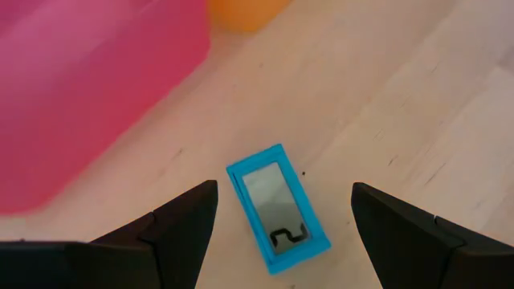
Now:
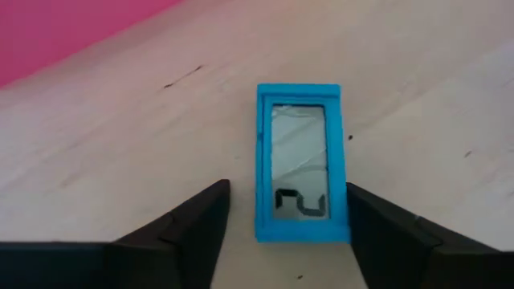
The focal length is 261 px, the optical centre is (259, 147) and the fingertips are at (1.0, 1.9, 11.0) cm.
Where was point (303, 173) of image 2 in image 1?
[282, 214]
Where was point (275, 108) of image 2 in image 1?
[244, 177]
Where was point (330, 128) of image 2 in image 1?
[287, 174]
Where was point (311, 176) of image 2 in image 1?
[288, 213]
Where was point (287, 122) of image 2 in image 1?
[256, 183]
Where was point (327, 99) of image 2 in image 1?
[277, 156]
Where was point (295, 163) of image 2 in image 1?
[274, 209]
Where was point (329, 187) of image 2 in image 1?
[303, 216]
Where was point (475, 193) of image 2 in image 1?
[400, 189]
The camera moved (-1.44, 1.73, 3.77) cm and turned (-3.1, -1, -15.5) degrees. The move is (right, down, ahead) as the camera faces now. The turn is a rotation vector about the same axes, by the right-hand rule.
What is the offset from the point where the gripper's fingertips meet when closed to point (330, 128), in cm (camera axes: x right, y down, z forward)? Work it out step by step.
In image 1: (287, 174)
Lens distortion: small
Without the rotation = (287, 174) rotated by (3.1, 1, 15.5) degrees = (285, 167)
Disparity in x = 285 - 330 = -45 px
Pixels from centre = 285 - 259 = 26 px
Depth = (focal length * move right - pixels from centre * move ahead) / disparity = (261 * (-1.44) - 26 * 3.77) / (-45) = (-375.84 - 98.02) / (-45) = -473.86 / (-45) = 10.5 cm
Right of the camera = (x - centre x) * depth / focal length = (330 - 259) * 10.5 / 261 = 2.9 cm
Down from the camera = (y - centre y) * depth / focal length = (128 - 147) * 10.5 / 261 = -0.8 cm
Offset = (right, down, depth) - fingertips = (2.9, -0.8, 10.5) - (1.0, 1.9, 11.0) = (1.9, -2.7, -0.5) cm
Between the fingers? no
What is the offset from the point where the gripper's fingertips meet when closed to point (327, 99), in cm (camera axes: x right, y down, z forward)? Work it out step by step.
In image 1: (277, 156)
Lens distortion: small
Without the rotation = (277, 156) rotated by (3.1, 1, 15.5) degrees = (280, 147)
Disparity in y = 147 - 99 = 48 px
Pixels from centre = 147 - 147 = 0 px
Depth = (focal length * move down - pixels from centre * move ahead) / disparity = (261 * 1.73 - 0 * 3.77) / 48 = (451.53 - 0) / 48 = 451.53 / 48 = 9.4 cm
Right of the camera = (x - centre x) * depth / focal length = (327 - 259) * 9.4 / 261 = 2.4 cm
Down from the camera = (y - centre y) * depth / focal length = (99 - 147) * 9.4 / 261 = -1.7 cm
Offset = (right, down, depth) - fingertips = (2.4, -1.7, 9.4) - (1.0, 1.9, 11.0) = (1.4, -3.6, -1.6) cm
Between the fingers? no
